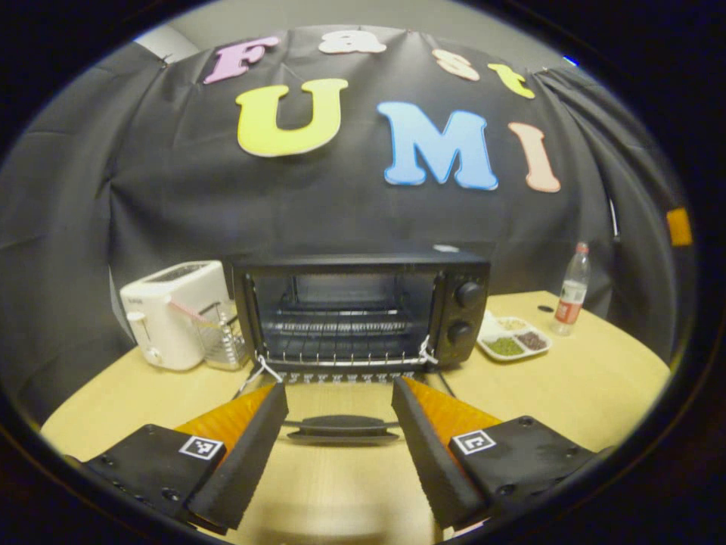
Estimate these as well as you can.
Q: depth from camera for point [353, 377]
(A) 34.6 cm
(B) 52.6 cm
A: A
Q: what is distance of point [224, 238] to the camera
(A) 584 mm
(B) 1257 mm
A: A
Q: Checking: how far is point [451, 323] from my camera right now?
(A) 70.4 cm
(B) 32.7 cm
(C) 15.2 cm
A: B
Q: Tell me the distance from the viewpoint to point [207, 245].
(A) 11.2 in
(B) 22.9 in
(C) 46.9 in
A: B
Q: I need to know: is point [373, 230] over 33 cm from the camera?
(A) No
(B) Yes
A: B
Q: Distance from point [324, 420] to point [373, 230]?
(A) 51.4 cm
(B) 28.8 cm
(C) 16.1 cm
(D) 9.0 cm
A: A
